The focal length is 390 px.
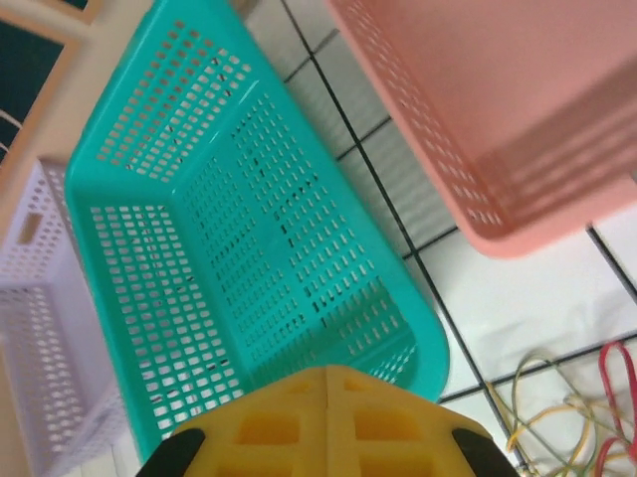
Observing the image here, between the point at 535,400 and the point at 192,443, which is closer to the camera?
the point at 192,443

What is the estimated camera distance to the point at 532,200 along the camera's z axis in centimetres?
23.9

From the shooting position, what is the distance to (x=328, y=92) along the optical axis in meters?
0.336

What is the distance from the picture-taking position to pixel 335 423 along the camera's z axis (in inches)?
2.56

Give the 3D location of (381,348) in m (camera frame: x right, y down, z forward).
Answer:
(0.048, 0.079, 0.294)

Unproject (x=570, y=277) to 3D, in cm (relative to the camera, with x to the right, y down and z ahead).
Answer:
(14.8, 2.1, 22.9)

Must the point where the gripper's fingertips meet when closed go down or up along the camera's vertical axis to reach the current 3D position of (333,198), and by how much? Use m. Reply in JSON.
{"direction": "up", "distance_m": 0.057}

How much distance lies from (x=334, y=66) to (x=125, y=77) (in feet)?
0.592

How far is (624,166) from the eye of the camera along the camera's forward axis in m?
0.214

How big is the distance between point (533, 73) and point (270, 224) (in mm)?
234

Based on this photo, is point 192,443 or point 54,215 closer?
point 192,443

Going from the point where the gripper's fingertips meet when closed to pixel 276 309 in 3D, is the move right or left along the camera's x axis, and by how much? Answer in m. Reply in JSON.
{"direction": "left", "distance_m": 0.040}

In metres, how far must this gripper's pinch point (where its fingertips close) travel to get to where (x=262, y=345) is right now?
0.285

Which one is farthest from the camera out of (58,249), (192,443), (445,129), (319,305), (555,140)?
(58,249)

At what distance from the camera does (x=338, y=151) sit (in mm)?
328

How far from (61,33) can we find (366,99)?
0.314 metres

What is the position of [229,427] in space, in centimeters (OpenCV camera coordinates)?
(-1.5, 3.1, 6.5)

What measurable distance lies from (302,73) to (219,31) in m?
0.078

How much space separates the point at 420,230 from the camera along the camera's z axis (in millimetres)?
284

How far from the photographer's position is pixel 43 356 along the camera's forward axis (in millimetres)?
574

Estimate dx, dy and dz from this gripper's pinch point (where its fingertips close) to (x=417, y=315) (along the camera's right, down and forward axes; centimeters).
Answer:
(4.2, -0.2, 8.1)

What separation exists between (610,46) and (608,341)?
0.166 m

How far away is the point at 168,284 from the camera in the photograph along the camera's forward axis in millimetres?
390

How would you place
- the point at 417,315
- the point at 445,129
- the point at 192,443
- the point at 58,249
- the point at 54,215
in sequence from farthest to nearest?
the point at 58,249 > the point at 54,215 > the point at 445,129 > the point at 417,315 > the point at 192,443

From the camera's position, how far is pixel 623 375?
0.213 m

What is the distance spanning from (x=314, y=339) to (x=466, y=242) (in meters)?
0.148

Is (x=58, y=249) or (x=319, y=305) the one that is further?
(x=58, y=249)
